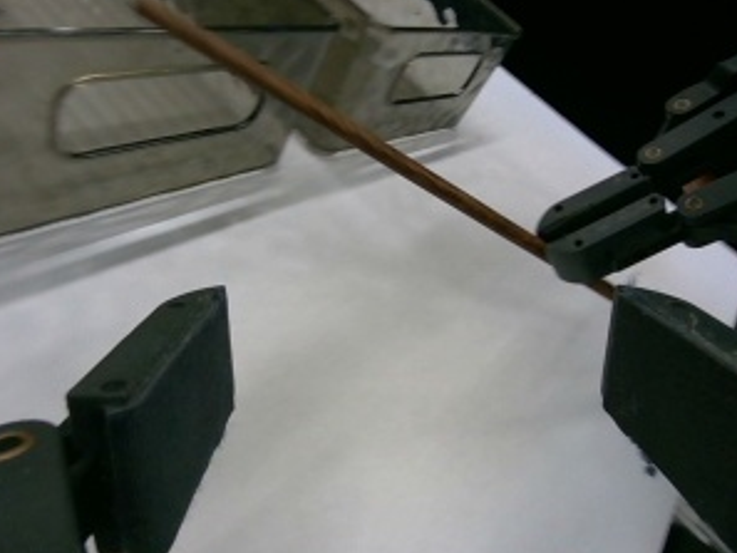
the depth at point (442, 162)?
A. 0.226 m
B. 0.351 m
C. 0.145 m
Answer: B.
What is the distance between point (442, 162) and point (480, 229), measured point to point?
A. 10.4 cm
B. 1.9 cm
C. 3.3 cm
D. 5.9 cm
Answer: D.
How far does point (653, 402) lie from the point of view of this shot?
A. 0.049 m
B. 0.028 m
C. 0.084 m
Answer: C.
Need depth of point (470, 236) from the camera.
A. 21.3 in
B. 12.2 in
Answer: B.
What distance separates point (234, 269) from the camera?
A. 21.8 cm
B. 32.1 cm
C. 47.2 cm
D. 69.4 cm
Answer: A.
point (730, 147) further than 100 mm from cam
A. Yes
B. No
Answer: A.
